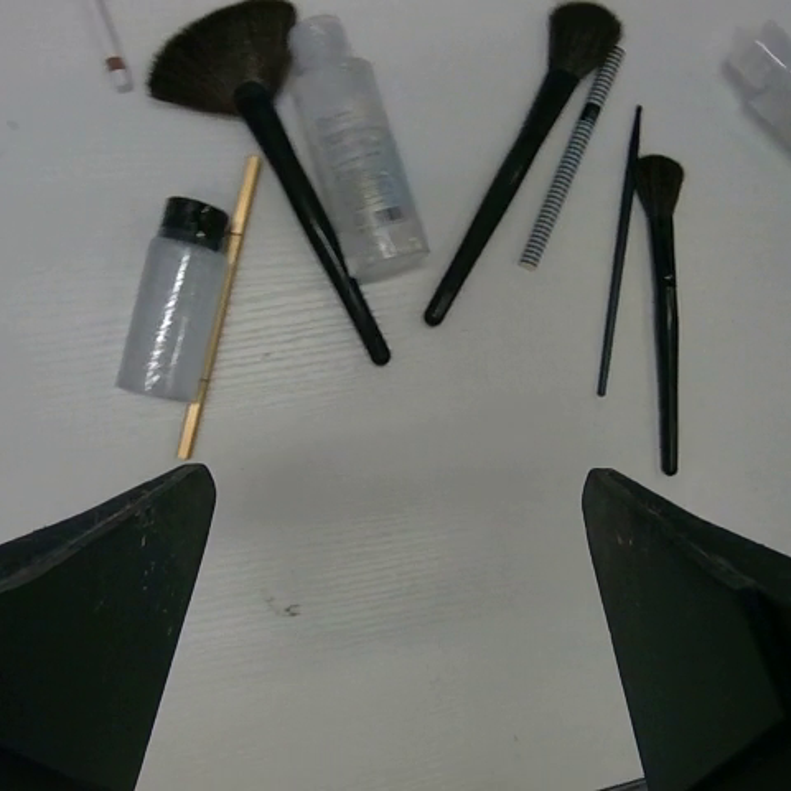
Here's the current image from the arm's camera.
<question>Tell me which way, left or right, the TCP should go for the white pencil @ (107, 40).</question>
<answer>left</answer>
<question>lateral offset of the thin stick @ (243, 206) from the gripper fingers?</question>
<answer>83 millimetres left</answer>
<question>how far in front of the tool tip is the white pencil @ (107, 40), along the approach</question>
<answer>245 millimetres</answer>
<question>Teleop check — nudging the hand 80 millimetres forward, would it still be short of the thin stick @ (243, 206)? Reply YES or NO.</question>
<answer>YES</answer>
